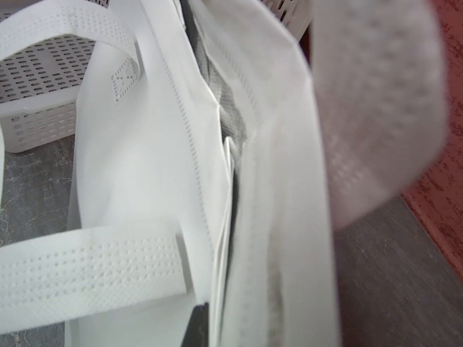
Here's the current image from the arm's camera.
> Is the pointing axis of your fingers within 10 mm of the bag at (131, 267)? Return a boolean.
False
> Compute the distance along the gripper's forward axis from the finger tips to the bag. (Unit: mm)
5 mm.
